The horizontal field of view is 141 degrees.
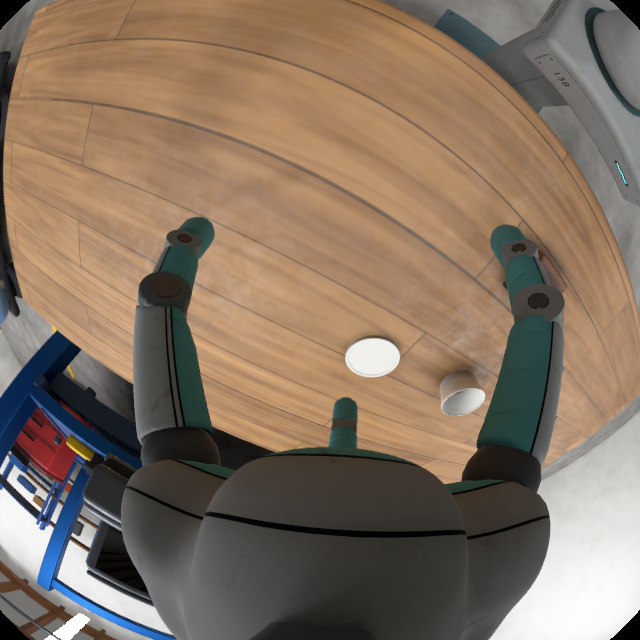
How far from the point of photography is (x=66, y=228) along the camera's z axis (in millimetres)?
380

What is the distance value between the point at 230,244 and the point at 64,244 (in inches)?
19.78

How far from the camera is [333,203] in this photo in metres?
0.33

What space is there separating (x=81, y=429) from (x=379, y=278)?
231.6cm

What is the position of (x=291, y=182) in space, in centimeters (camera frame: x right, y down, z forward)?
(-3.9, -18.7, 31.9)

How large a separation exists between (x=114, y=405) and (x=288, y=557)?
4360mm

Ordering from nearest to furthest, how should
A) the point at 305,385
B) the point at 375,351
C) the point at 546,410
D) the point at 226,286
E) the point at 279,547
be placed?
the point at 279,547, the point at 546,410, the point at 226,286, the point at 375,351, the point at 305,385

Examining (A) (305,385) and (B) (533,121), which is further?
(A) (305,385)

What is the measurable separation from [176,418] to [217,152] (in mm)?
372

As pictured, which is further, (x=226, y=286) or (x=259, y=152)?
(x=226, y=286)

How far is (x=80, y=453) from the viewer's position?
4.115ft

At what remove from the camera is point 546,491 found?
3069mm

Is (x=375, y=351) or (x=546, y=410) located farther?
(x=375, y=351)

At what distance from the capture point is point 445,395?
18.52 inches

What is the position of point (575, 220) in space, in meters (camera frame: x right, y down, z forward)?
(0.432, -0.168, 0.264)

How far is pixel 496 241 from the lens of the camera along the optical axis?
115mm

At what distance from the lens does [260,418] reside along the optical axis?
0.68 m

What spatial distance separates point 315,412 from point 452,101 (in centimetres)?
68.0

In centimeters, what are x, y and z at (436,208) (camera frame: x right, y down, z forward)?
(16.2, -15.5, 31.4)

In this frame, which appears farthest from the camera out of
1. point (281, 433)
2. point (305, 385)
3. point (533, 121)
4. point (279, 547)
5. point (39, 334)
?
point (39, 334)

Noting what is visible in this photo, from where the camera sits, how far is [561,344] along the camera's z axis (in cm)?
5.8

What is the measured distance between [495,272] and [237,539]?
0.46 m

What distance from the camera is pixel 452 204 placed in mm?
306
